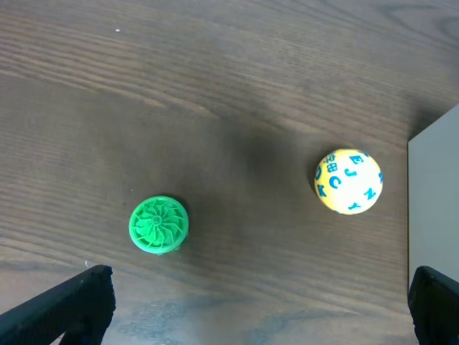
After a horizontal flip of this frame, like a selfie preview, where would the yellow ball appear: right or left?
Left
Would pushing the green round toy toward the gripper mean moving it rightward in the camera's view?
Yes
Is the gripper's left side, from the camera's view, the side facing the green round toy?
Yes
Suppose the gripper picks items starting from the bottom of the frame and working up. Which of the yellow ball or the green round toy does it pick second?
The yellow ball
Which way does the yellow ball travel if it's shoved outward, away from the photo's middle, right or left?
Right
